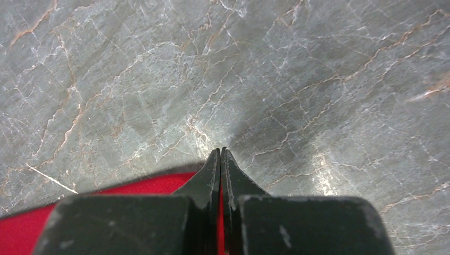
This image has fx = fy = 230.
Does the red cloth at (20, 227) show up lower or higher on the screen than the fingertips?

lower

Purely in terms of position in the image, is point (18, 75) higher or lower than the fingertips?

higher

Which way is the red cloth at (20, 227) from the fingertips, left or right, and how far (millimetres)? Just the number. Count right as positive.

-216

